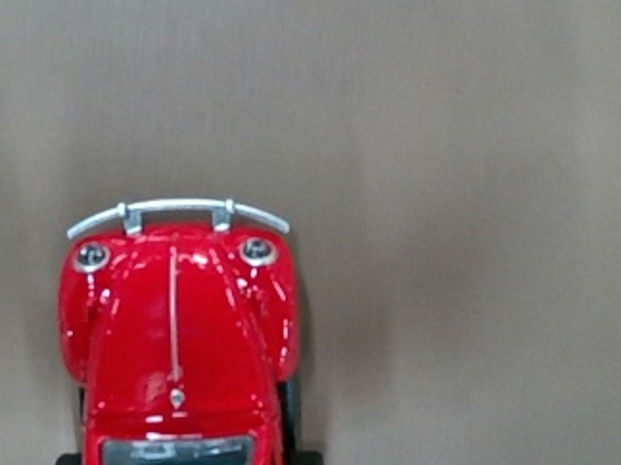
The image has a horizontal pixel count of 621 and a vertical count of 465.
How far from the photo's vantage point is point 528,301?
164mm

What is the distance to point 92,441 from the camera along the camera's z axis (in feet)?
0.407

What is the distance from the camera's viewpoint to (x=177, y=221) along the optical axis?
15.3 centimetres

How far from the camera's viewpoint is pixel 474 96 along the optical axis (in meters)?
0.156

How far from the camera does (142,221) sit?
0.152 meters

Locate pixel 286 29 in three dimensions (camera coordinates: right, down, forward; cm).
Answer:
(-0.5, -4.1, 15.0)

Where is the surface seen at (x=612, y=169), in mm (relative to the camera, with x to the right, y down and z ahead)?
(62, -13, 161)

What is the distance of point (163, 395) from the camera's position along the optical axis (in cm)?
12.6

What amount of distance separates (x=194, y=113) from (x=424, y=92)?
4.7 centimetres

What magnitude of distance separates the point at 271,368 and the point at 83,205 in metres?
0.052

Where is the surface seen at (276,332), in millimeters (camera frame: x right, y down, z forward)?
(-7, 19, 141)

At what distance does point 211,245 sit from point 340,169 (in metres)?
0.036

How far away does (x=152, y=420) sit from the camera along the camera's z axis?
4.92 inches

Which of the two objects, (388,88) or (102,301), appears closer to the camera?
(102,301)

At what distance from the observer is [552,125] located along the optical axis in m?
0.158

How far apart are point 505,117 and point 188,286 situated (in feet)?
0.245

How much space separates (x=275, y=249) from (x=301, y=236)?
0.057 feet

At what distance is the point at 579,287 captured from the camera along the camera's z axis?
0.539ft

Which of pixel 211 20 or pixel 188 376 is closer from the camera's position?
pixel 188 376

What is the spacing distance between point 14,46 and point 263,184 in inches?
2.29

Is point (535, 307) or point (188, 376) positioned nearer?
point (188, 376)
